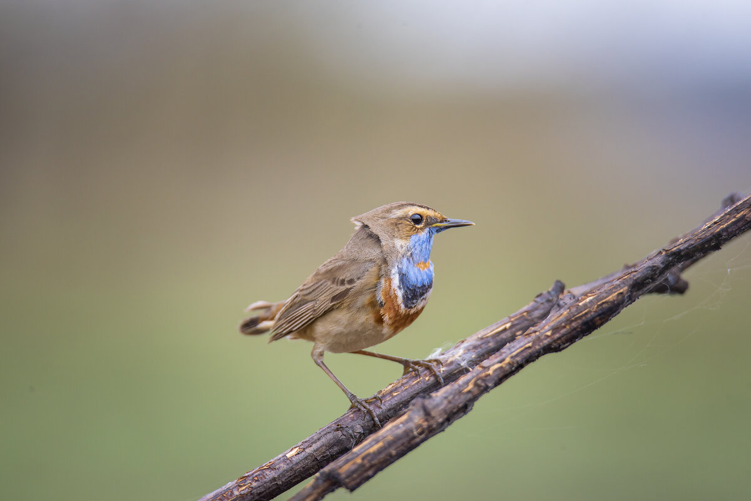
[request] How far back from the lens is the bluethroat bird at (363, 289)? (in cm) Leave out the unit.
[reply] 28.8
